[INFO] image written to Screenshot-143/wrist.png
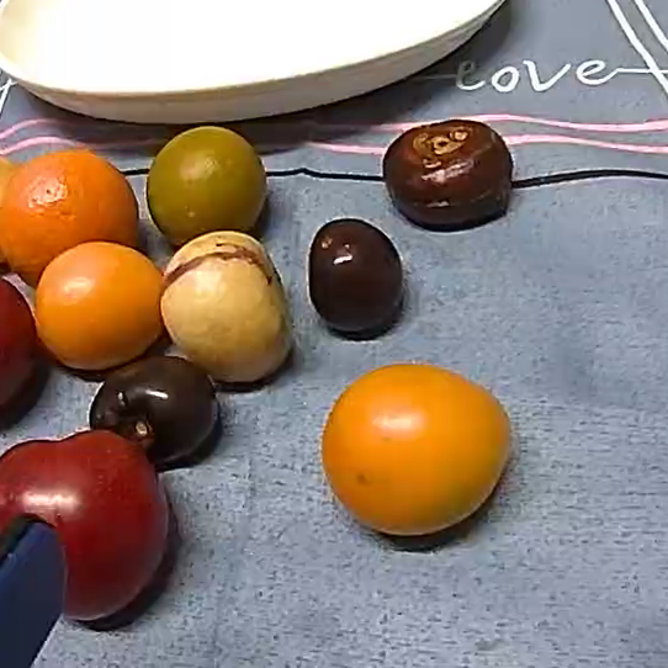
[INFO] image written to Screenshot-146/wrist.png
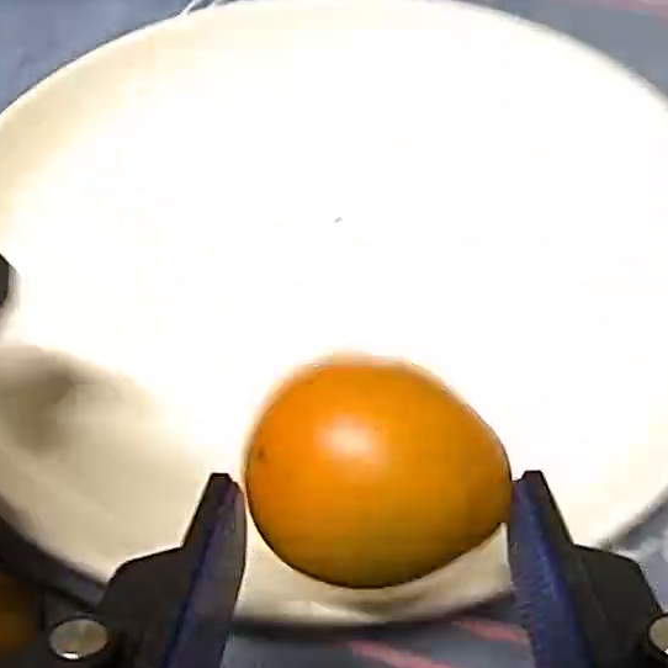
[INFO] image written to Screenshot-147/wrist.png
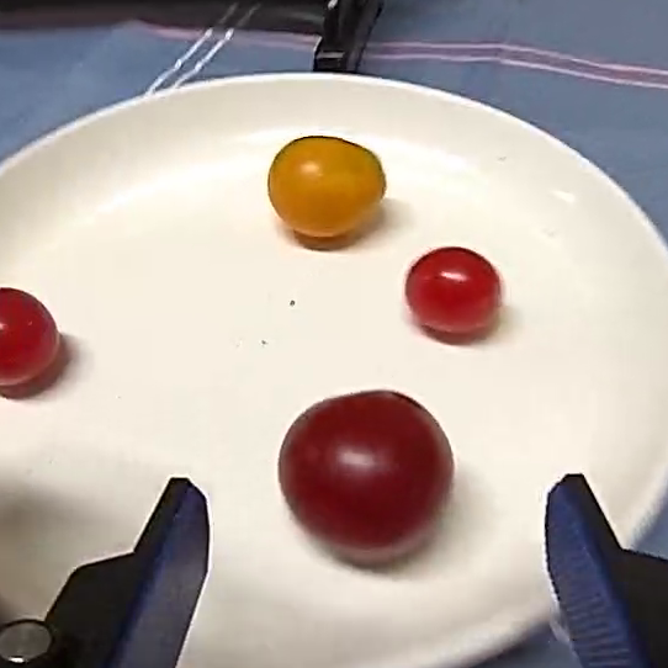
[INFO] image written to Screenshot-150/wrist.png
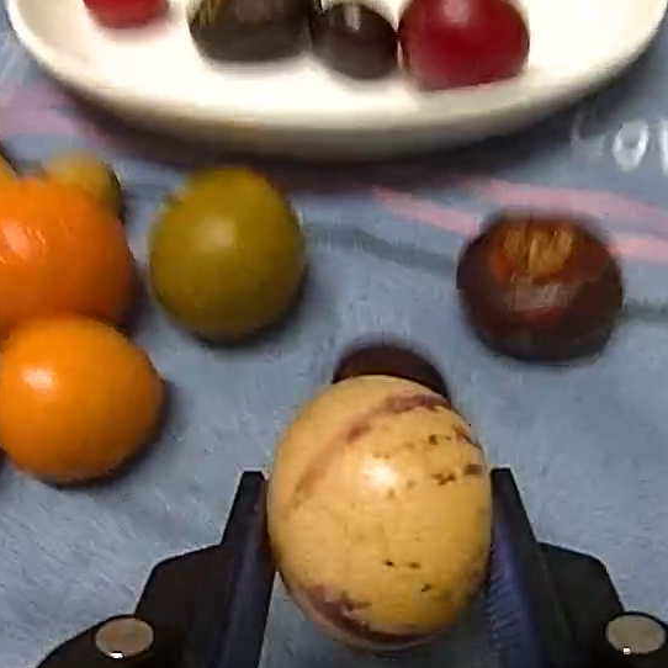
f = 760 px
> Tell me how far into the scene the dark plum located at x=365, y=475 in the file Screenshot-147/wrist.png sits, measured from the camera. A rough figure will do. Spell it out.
Six inches
